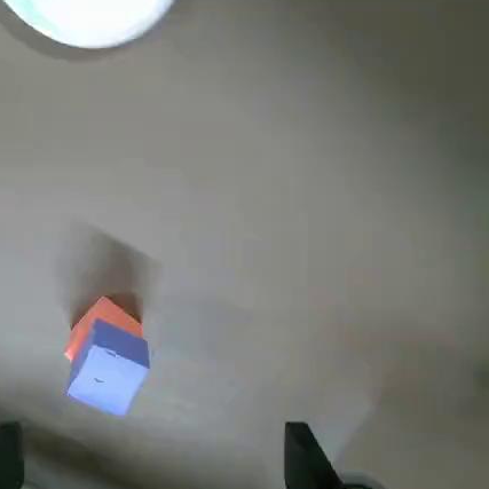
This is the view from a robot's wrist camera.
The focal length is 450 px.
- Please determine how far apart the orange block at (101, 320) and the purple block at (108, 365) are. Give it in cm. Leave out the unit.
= 6.3
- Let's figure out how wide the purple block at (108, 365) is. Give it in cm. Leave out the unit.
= 6.6
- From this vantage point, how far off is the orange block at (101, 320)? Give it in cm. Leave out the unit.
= 45.8
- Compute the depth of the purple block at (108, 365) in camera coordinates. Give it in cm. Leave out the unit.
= 40.9
